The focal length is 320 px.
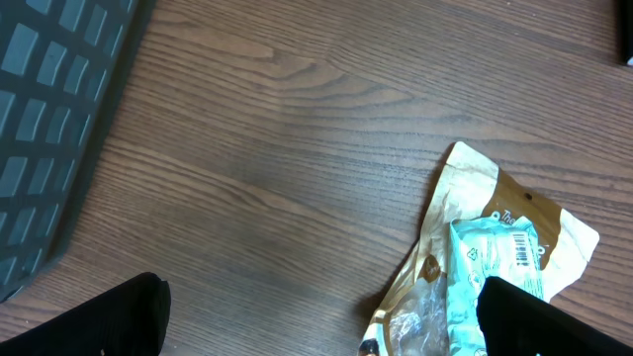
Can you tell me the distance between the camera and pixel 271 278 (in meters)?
0.29

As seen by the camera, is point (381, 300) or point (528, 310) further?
point (381, 300)

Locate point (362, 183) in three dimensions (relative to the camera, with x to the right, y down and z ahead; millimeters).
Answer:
(40, 4, 289)

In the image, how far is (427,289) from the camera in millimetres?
258

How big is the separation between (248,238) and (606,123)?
0.34 m

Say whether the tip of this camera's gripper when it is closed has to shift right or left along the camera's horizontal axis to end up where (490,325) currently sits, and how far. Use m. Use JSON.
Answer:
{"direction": "right", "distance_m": 0.049}

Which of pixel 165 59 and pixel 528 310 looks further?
pixel 165 59

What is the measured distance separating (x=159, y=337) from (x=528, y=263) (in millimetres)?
254

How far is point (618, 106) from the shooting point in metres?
0.28

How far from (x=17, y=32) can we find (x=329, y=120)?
20.9 cm

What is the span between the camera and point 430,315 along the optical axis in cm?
25.4

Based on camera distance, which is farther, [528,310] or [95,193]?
[95,193]

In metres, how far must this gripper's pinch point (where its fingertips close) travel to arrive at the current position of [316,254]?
0.20

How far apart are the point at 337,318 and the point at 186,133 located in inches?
8.53

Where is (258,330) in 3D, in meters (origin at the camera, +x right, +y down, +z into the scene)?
(-0.054, 0.138, 0.290)

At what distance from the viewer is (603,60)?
286 mm

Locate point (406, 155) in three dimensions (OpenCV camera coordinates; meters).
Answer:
(0.079, -0.021, 0.288)

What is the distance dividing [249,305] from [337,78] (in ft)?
0.72

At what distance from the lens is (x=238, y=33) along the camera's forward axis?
29.2cm

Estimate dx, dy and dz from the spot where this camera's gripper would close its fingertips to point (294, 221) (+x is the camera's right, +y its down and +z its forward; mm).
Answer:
(-21, 4, 195)

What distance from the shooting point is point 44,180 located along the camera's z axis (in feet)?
0.72

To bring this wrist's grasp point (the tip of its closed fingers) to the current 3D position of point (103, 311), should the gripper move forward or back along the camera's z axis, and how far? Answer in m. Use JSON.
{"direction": "back", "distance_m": 0.025}

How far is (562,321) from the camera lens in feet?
0.22

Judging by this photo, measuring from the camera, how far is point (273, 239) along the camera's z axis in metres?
0.29

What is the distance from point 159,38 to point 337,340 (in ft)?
1.05
